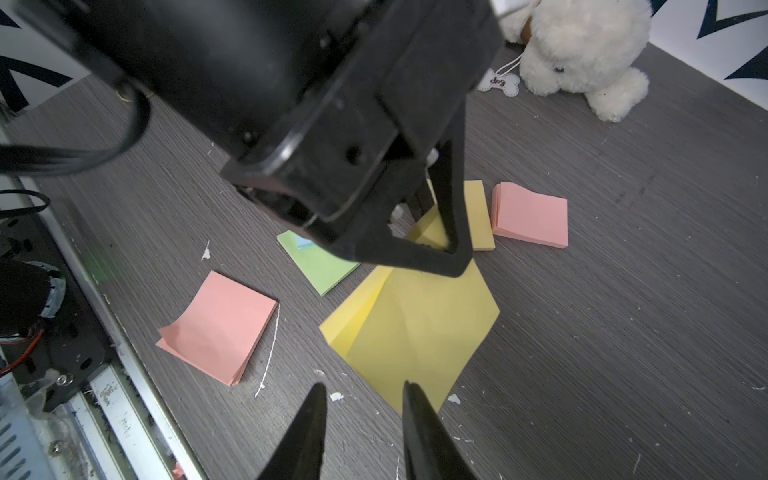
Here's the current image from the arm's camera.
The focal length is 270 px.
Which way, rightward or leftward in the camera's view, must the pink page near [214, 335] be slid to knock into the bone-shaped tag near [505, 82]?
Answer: Rightward
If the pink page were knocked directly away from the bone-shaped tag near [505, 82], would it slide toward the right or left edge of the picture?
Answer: Left
